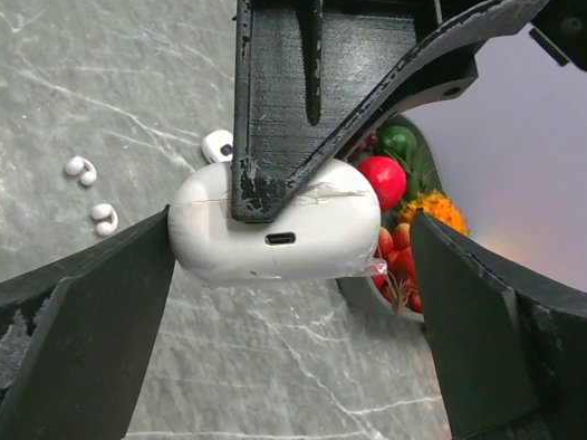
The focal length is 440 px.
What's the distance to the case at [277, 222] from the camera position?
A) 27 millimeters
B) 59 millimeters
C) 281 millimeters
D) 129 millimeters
D
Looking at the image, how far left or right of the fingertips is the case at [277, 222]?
left 3 millimeters
